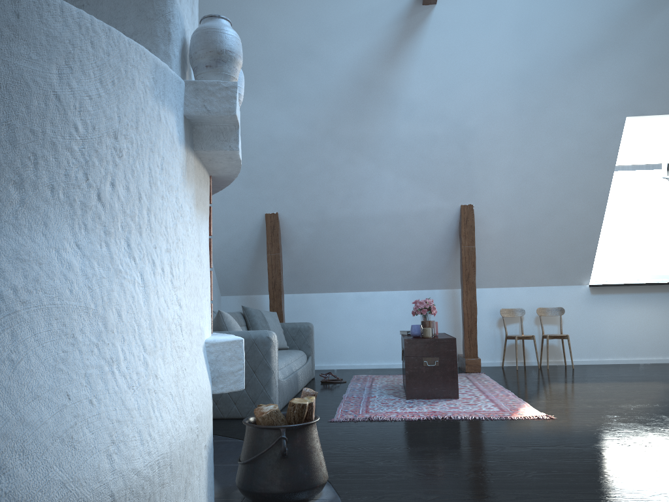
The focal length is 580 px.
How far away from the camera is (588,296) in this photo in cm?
703

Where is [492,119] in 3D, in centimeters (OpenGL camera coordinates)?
(161, 133, -590)

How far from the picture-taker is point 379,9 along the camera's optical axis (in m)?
5.34

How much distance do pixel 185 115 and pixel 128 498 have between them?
4.30 ft

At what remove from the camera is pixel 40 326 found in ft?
4.18

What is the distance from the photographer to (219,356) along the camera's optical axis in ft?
7.42

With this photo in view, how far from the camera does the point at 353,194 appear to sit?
6.47 meters

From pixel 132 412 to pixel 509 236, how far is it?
19.3ft

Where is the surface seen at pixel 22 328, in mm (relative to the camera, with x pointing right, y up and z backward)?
(-665, -165, -1235)

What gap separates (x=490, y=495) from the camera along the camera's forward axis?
2.32 m

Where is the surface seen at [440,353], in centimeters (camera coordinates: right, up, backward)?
(87, -84, -474)

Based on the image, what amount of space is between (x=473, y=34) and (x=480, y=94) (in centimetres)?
59

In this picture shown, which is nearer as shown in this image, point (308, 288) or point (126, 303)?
point (126, 303)

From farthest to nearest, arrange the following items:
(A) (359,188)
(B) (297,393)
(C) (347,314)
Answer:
(C) (347,314), (A) (359,188), (B) (297,393)

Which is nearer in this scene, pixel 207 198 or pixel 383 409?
pixel 207 198

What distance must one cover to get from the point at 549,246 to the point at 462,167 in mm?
1503

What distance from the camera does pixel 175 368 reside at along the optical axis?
5.67 feet

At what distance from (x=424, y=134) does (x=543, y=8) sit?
1.57 meters

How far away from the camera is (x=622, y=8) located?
5.23 meters

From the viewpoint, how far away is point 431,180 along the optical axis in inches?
249

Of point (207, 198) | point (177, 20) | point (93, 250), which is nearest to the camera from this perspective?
point (93, 250)

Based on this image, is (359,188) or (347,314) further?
(347,314)

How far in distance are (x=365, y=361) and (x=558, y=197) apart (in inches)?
117
